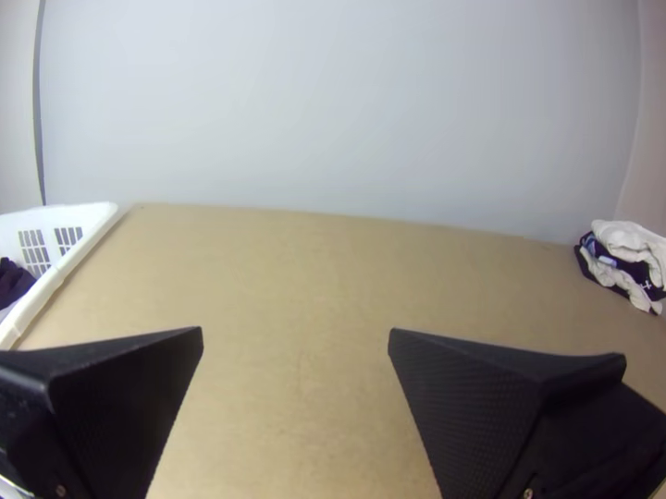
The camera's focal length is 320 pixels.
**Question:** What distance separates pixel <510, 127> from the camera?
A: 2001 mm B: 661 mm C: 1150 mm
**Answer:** B

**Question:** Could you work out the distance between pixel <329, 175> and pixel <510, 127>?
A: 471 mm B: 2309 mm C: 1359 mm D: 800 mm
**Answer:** A

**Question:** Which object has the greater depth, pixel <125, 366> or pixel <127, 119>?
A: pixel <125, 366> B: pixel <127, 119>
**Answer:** B

